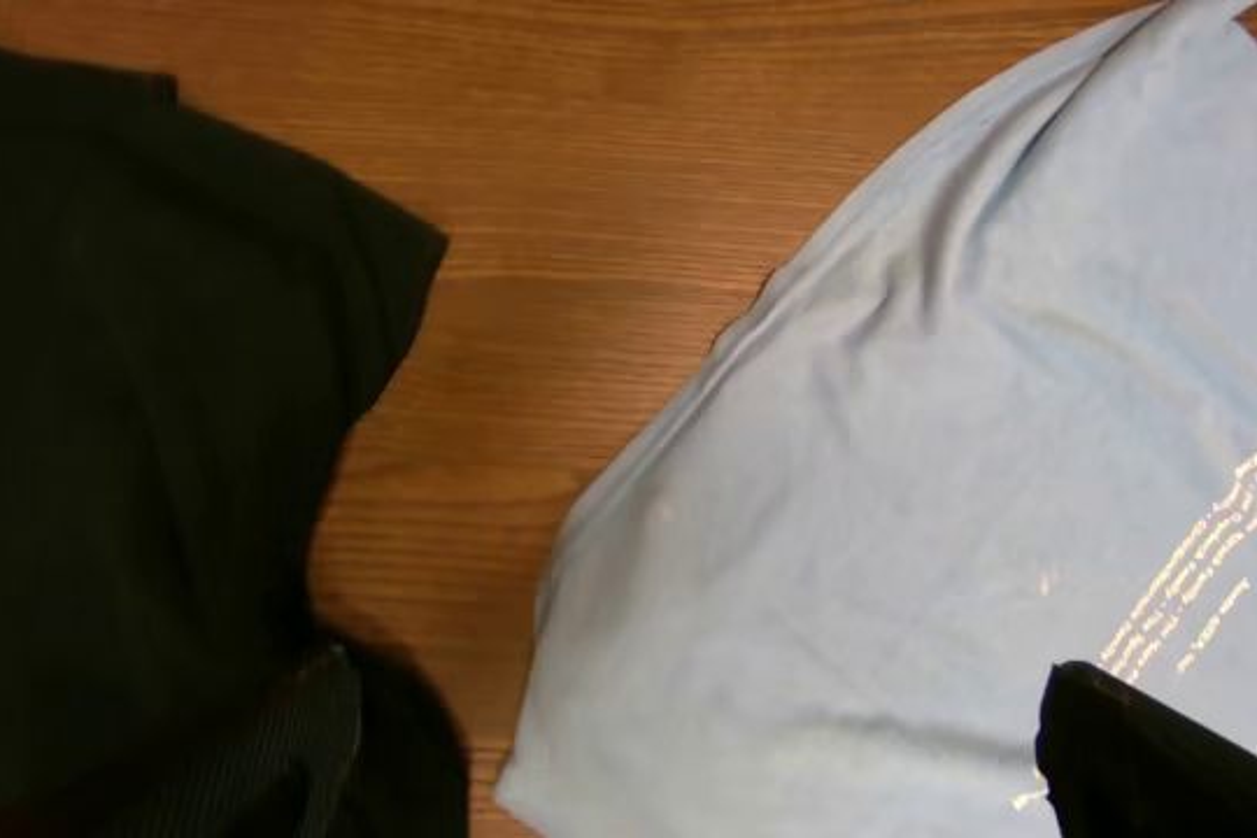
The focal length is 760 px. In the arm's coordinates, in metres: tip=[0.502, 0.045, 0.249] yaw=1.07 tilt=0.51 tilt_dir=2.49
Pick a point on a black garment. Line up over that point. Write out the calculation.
Black garment: pixel (192, 278)
Spot straight below the gripper: (652, 517)
Offset right in the picture ≈ -0.202 m
Offset up in the picture ≈ 0.102 m
Picture right, in the arm's axes = (cos(yaw), sin(yaw)) = (cos(1.07), sin(1.07)) = (0.480, 0.877)
Picture up, in the arm's axes = (-sin(yaw), cos(yaw)) = (-0.877, 0.480)
Move = offset right · picture right + offset up · picture up = -0.202 · (0.480, 0.877) + 0.102 · (-0.877, 0.480) = (-0.186, -0.128) m
New position = tip + move = (0.502, 0.045) + (-0.186, -0.128) = (0.316, -0.083) m
Distance to move = √((-0.186)² + (-0.128)²) = 0.226 m
Lined up already (within 0.02 m)? 0.226 ≥ 0.02, so no
